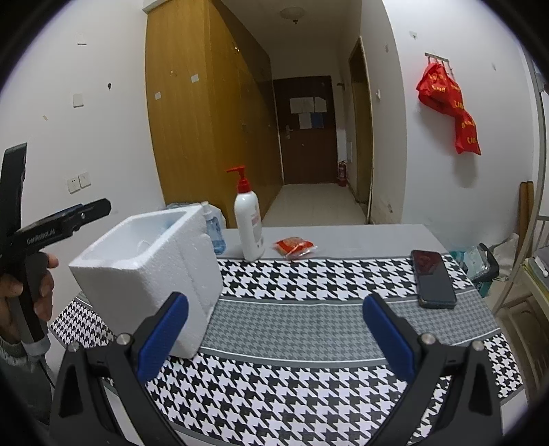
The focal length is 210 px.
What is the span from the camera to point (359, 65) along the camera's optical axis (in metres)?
1.785

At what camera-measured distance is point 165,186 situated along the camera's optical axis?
1.572m

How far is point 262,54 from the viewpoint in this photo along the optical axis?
2374 mm

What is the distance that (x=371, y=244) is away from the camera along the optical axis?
0.456 meters

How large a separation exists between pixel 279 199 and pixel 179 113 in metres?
2.147

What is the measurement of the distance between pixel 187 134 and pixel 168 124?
0.685ft

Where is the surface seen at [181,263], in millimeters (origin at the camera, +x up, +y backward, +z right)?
(-37, -242, -116)

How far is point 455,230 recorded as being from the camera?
3.736 feet

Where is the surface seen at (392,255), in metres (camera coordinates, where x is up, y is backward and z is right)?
(-0.047, -0.404, 0.253)

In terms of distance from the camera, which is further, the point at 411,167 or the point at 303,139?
the point at 303,139

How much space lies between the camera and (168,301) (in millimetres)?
92

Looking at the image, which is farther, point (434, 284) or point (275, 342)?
point (434, 284)

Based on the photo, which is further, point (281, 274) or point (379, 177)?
point (379, 177)

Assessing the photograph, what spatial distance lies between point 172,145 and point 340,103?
301.8cm

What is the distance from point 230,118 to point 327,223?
149.9cm

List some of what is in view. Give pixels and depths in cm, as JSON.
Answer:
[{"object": "phone", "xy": [432, 278], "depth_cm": 30.0}]

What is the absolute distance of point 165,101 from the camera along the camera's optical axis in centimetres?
121.7

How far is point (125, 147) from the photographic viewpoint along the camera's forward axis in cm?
112.2
